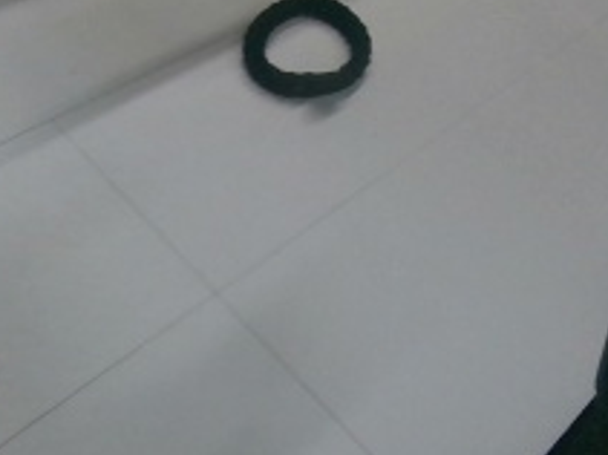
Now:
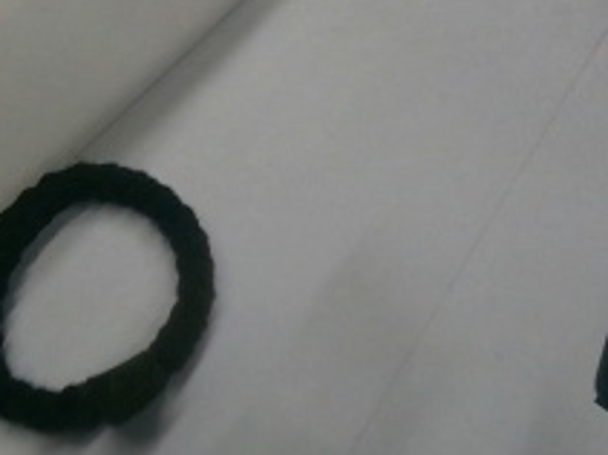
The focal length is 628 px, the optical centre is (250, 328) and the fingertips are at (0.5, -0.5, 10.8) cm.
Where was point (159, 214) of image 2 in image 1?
[346, 28]
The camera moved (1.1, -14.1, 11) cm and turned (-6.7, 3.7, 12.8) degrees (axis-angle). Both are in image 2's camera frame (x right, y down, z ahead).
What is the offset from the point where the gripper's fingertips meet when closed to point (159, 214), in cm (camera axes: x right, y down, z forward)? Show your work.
Match in image 1: (346, 28)
Lens distortion: small
Corrected for the turn = (346, 28) rotated by (6.7, -3.7, -12.8) degrees = (229, -76)
Parallax in y = -76 - 214 = -290 px
Pixels from centre = -76 - 328 = -404 px
Depth = (focal length * move down - pixels from centre * move ahead) / parallax = (628 * (-14.1) - (-404) * 11) / (-290) = (-8854.8 - (-4444)) / (-290) = -4410.8 / (-290) = 15.2 cm
Right of the camera = (x - centre x) * depth / focal length = (159 - 250) * 15.2 / 628 = -2.2 cm
Down from the camera = (y - centre y) * depth / focal length = (214 - 328) * 15.2 / 628 = -2.8 cm
Offset = (right, down, depth) - fingertips = (-2.2, -2.8, 15.2) - (0.5, -0.5, 10.8) = (-2.7, -2.3, 4.4) cm
Would closing now pinch that exact spot? no
